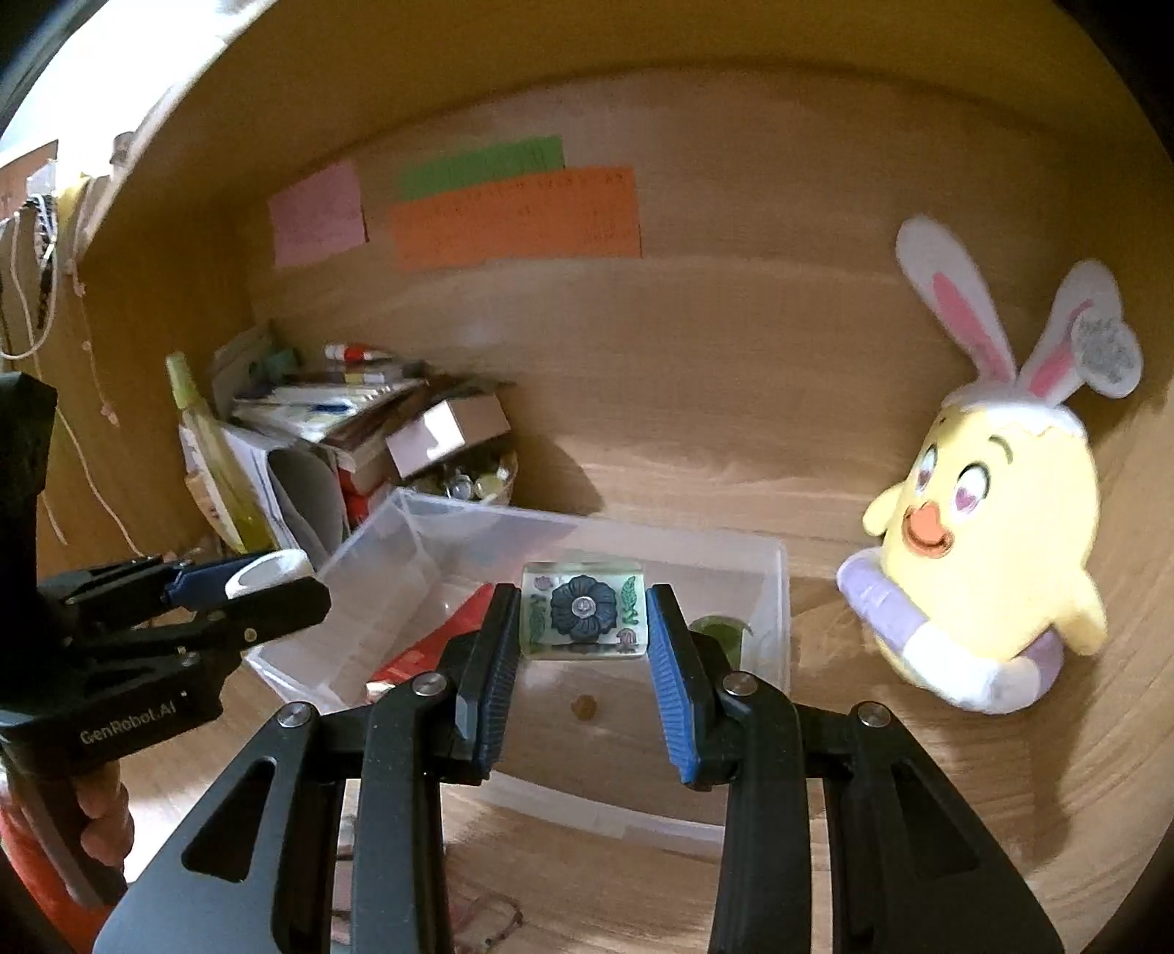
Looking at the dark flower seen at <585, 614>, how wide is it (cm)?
approximately 1.8 centimetres
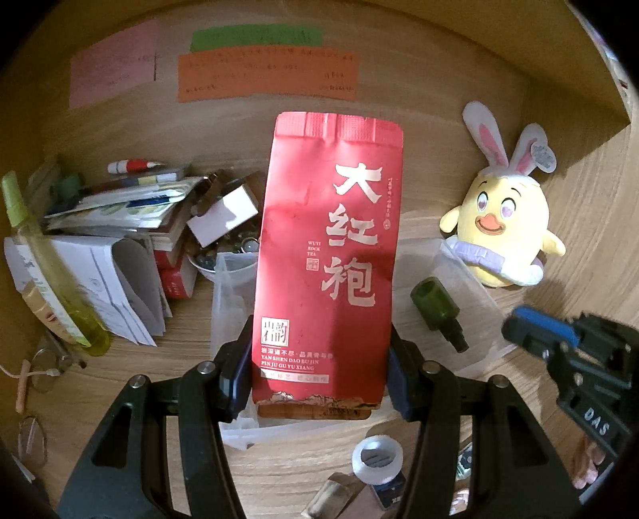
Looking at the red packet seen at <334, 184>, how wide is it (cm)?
approximately 5.2 centimetres
